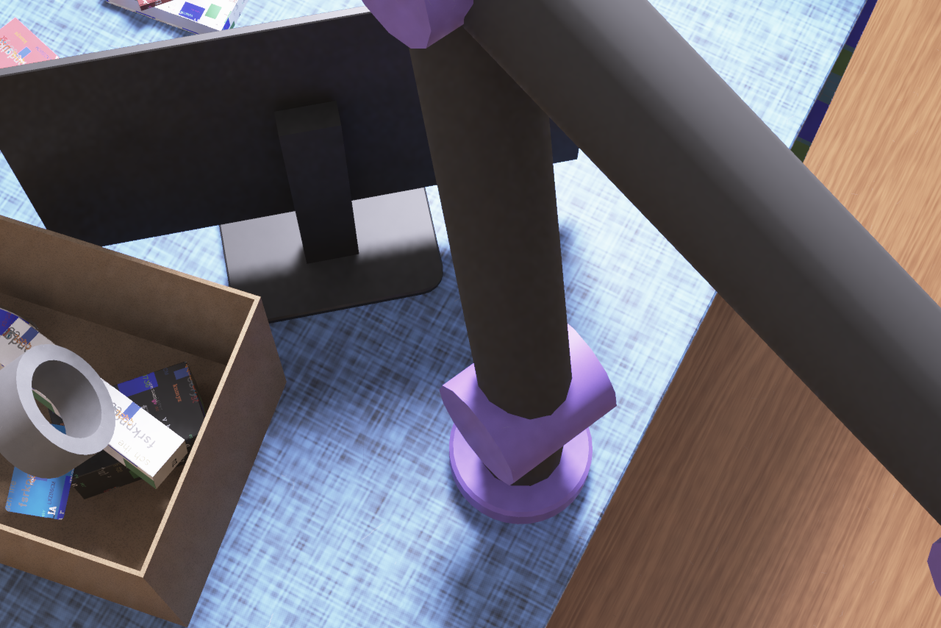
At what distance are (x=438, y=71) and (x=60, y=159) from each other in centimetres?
54.4

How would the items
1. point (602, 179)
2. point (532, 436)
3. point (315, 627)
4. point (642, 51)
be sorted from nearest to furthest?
point (642, 51), point (532, 436), point (315, 627), point (602, 179)

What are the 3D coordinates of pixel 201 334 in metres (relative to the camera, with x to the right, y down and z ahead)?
(-0.260, 0.020, 1.443)

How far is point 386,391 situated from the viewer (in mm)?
1504

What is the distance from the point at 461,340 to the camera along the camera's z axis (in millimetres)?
1526

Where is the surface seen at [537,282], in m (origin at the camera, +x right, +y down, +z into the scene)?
(0.048, -0.023, 1.086)

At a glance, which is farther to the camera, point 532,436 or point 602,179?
point 602,179

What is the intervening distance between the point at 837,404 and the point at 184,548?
0.691 metres

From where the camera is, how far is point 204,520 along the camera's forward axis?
1349 mm

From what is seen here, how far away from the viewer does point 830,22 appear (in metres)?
1.675

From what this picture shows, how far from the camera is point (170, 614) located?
136.4cm

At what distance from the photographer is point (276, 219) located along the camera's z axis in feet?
5.132

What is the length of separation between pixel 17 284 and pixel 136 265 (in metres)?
0.231

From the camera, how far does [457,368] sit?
151.5cm

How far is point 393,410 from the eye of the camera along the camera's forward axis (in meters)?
1.497

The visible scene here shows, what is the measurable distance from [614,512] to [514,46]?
1.577 m

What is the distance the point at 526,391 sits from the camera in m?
1.218

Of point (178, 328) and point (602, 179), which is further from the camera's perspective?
point (602, 179)

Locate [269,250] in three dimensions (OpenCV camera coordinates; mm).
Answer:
(-209, -66, 1551)

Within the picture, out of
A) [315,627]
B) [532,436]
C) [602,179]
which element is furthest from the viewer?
[602,179]

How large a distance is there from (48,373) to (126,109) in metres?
0.252

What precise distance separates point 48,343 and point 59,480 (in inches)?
5.06

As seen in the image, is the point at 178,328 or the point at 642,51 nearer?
the point at 642,51
